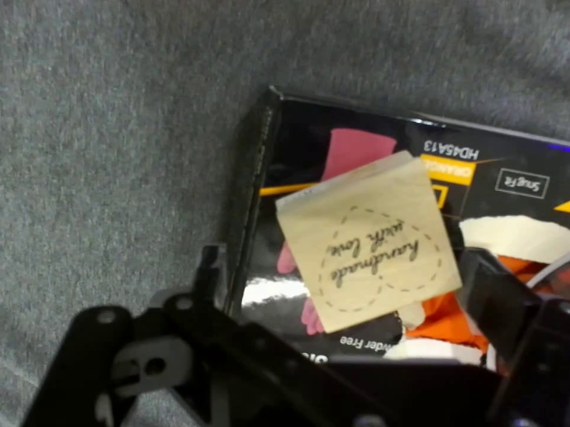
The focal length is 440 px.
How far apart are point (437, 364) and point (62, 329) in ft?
0.76

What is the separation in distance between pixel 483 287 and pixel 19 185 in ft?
0.74

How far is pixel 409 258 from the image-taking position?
0.16 metres

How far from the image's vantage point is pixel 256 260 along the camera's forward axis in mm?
184

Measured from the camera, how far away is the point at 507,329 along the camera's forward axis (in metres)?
0.13

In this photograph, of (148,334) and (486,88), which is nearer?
(148,334)

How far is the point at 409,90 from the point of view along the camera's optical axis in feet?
0.72

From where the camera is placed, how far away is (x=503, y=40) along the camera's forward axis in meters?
0.21

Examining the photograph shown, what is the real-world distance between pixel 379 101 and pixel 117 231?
6.14 inches

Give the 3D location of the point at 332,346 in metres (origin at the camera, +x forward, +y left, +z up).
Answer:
(0.197, -0.021, -0.060)

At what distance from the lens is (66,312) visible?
0.826 ft

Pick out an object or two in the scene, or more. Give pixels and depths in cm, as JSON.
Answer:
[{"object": "black glove box", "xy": [497, 201], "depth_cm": 18.3}]

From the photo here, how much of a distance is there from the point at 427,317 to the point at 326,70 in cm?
12.5

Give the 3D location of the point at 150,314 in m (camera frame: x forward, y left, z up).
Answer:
(0.115, 0.036, -0.027)

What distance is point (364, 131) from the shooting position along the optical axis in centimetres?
17.5

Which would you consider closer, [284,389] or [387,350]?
[284,389]

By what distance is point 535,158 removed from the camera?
6.92 inches
